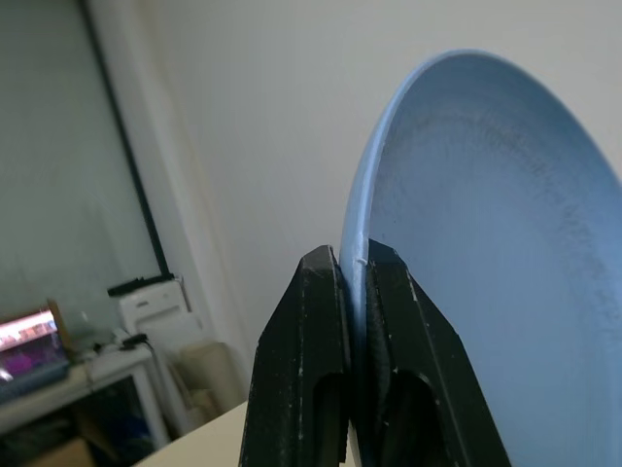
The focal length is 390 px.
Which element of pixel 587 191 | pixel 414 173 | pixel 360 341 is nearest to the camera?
pixel 360 341

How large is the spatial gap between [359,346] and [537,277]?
13.5cm

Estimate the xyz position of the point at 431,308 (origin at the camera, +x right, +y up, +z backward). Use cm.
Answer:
(2.2, -1.3, -6.8)

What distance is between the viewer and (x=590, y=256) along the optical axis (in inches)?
7.19

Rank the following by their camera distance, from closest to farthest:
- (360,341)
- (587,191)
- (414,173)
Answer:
(360,341) → (414,173) → (587,191)

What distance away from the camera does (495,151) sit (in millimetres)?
164

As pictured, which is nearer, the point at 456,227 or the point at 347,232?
the point at 347,232

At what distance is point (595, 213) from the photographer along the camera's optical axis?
0.18 m

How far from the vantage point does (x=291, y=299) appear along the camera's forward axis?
71 mm

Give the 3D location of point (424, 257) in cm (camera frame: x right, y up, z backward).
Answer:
(3.9, -0.8, -12.8)

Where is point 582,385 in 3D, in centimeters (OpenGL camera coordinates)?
(11.6, -6.4, -15.8)

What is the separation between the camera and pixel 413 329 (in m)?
0.06

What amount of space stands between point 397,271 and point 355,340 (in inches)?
0.60

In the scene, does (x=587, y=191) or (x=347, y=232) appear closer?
(x=347, y=232)

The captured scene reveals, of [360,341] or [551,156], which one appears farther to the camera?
[551,156]

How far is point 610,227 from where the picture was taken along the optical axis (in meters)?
0.18

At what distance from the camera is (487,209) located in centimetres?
15.9

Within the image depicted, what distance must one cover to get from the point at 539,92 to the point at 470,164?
5.0 centimetres

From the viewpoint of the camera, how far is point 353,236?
0.267 feet

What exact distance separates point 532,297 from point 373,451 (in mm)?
127

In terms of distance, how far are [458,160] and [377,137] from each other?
7.1 centimetres

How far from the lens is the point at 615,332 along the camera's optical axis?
0.557 ft

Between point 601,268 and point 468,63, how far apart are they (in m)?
0.12
